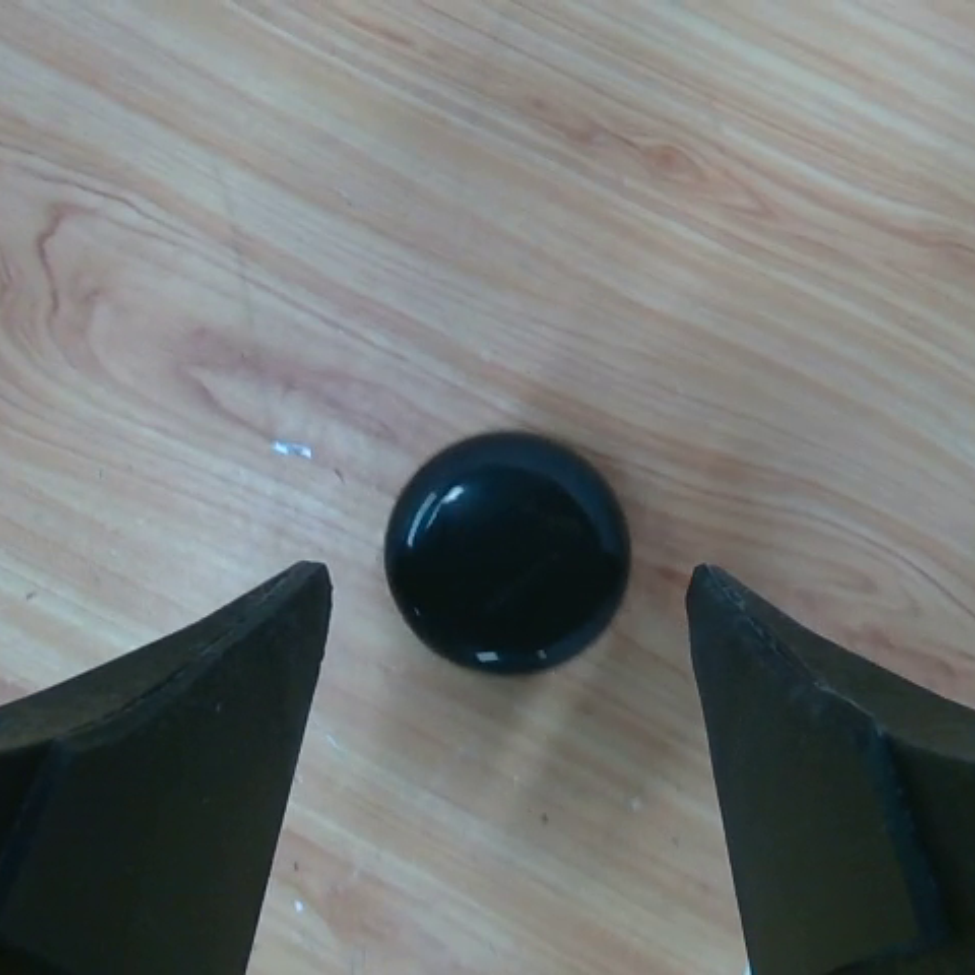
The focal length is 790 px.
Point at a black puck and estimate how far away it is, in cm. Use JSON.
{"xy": [508, 549], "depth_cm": 15.2}
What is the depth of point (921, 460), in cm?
16.6
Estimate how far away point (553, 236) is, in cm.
16.6
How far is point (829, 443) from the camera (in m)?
0.166
